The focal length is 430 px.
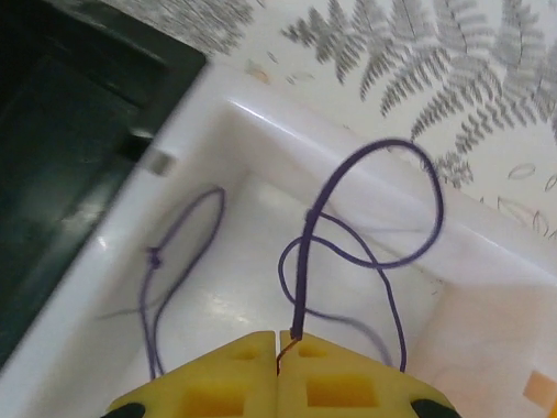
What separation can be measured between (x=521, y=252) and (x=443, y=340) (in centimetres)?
6.1

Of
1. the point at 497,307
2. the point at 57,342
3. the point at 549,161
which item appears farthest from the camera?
the point at 549,161

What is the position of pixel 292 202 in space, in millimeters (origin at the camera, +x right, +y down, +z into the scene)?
(6, -3, 190)

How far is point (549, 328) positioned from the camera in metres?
0.107

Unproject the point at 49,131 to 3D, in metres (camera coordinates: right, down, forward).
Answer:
(-0.109, -0.037, 0.200)

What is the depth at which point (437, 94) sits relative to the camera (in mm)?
201

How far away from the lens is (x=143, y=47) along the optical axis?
12.5 cm

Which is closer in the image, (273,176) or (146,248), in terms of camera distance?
(146,248)

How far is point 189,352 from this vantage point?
0.182 metres

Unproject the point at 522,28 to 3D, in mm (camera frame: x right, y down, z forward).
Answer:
(119, -88, 205)

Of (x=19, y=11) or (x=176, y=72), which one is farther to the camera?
(x=19, y=11)

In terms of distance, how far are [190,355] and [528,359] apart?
0.126 meters

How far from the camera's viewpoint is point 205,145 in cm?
12.3

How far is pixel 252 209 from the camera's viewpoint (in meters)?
0.190

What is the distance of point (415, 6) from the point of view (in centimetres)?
20.9

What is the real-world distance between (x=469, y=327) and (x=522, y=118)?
108 mm

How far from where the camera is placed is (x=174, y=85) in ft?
0.398

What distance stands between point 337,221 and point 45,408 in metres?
0.122

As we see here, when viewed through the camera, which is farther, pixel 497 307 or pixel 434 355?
pixel 434 355

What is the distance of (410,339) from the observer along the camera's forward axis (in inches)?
7.09

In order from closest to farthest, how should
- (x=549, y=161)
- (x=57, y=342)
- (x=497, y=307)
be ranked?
(x=57, y=342), (x=497, y=307), (x=549, y=161)

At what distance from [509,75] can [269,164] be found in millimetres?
130
